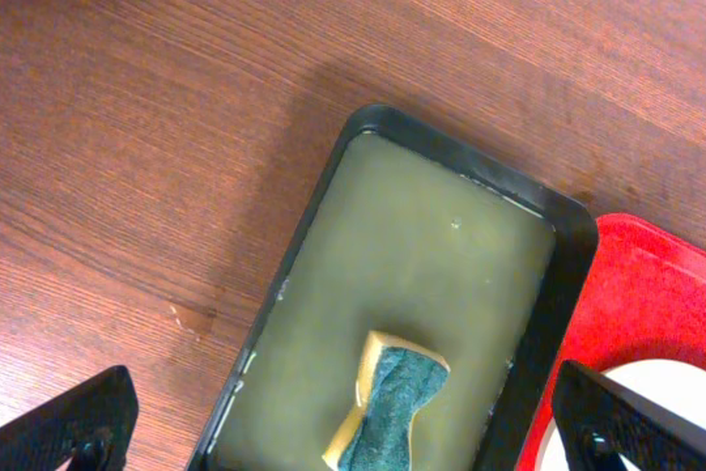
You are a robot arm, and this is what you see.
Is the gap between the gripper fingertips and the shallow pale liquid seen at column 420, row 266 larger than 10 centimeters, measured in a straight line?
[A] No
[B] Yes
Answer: [B]
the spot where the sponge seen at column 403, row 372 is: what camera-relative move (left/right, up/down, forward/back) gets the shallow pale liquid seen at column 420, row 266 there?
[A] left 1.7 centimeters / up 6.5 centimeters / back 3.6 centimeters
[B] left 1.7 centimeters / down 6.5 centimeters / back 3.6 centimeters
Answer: [B]
